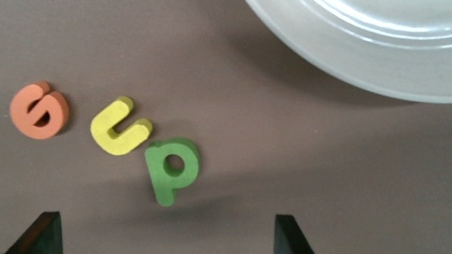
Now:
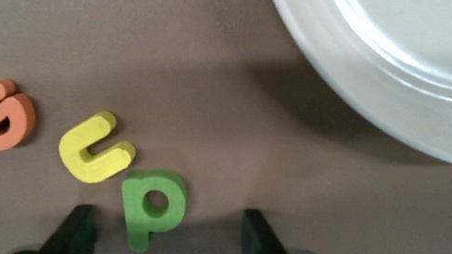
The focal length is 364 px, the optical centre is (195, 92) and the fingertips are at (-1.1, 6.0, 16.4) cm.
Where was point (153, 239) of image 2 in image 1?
[176, 194]
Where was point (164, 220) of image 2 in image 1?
[183, 177]
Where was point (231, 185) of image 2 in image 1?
[234, 143]
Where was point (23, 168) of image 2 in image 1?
[66, 150]
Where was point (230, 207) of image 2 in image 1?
[237, 161]
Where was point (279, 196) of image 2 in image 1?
[276, 147]
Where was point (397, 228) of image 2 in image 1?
[379, 162]
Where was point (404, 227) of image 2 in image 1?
[385, 161]
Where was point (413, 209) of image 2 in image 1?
[391, 145]
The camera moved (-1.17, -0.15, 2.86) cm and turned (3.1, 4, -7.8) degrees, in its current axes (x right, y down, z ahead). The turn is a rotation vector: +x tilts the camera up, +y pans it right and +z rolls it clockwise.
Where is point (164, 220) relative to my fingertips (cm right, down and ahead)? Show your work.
In image 1: (183, 177)
Lens distortion: small
With the camera's turn undone = (183, 177) rotated by (-3.1, -4, 7.8) degrees = (144, 194)
Parallax in y = 194 - 220 = -26 px
Pixels from centre = 194 - 92 = 102 px
Depth = (focal length × move down - pixels from centre × move ahead) / parallax = (364 × (-0.15) - 102 × 2.86) / (-26) = (-54.6 - 291.72) / (-26) = -346.32 / (-26) = 13.3 cm
Right of the camera = (x - centre x) × depth / focal length = (164 - 195) × 13.3 / 364 = -1.1 cm
Down from the camera = (y - centre y) × depth / focal length = (220 - 92) × 13.3 / 364 = 4.7 cm
Offset = (right, down, depth) - fingertips = (-1.1, 4.7, 13.3) - (-1.1, 6.0, 16.4) = (0.0, -1.3, -3.1) cm
Between the fingers? maybe
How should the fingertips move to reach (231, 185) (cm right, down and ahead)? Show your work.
In image 1: (234, 143)
Lens distortion: small
With the camera's turn undone = (234, 143) rotated by (-3.1, -4, 7.8) degrees = (200, 166)
Parallax in x = 200 - 231 = -31 px
Pixels from centre = 200 - 195 = 5 px
Depth = (focal length × move right - pixels from centre × move ahead) / parallax = (364 × (-1.17) - 5 × 2.86) / (-31) = (-425.88 - 14.3) / (-31) = -440.18 / (-31) = 14.2 cm
Right of the camera = (x - centre x) × depth / focal length = (231 - 195) × 14.2 / 364 = 1.4 cm
Down from the camera = (y - centre y) × depth / focal length = (185 - 92) × 14.2 / 364 = 3.6 cm
Offset = (right, down, depth) - fingertips = (1.4, 3.6, 14.2) - (-1.1, 6.0, 16.4) = (2.5, -2.4, -2.2) cm
Between the fingers? no
